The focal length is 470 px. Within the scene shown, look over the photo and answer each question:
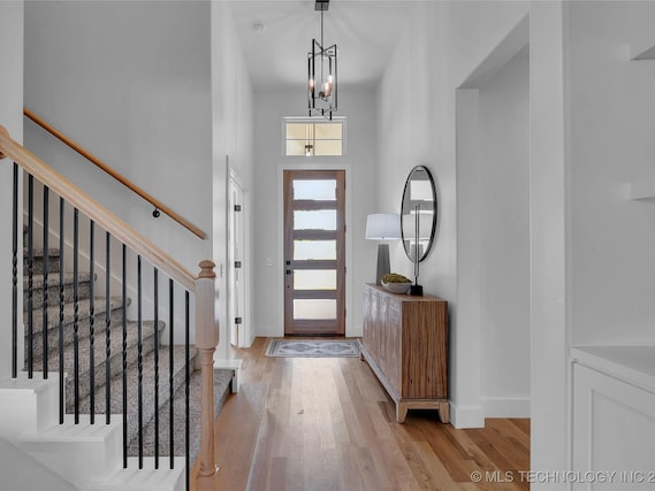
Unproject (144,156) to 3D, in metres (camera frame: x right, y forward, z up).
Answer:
(-1.47, 3.70, 0.71)

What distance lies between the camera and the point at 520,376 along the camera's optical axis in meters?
3.24

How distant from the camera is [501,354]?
3232 mm

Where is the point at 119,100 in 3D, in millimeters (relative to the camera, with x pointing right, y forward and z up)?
(-1669, 3686, 1161)

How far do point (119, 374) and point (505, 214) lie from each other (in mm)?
2699

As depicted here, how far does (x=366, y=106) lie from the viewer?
636cm

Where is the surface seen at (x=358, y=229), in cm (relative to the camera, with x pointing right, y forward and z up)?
(41, 629, 22)

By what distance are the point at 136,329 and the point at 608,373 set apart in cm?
292

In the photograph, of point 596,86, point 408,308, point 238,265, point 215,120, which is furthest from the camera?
point 238,265

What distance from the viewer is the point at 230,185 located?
15.8ft

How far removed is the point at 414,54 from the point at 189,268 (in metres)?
2.72

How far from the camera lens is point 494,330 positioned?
3.23m

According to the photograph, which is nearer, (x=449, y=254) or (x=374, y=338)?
(x=449, y=254)

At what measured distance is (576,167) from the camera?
5.51 ft

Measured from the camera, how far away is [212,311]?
1898mm

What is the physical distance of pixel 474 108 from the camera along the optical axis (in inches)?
123

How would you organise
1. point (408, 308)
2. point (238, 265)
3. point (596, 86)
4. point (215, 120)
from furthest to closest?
point (238, 265) > point (215, 120) > point (408, 308) > point (596, 86)

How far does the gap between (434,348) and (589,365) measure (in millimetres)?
1623

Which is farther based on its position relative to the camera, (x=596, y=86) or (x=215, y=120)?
(x=215, y=120)

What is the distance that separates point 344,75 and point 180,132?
2836 millimetres

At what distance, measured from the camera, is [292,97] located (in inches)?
248

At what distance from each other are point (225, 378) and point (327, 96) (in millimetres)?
2397

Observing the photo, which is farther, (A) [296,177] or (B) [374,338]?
(A) [296,177]
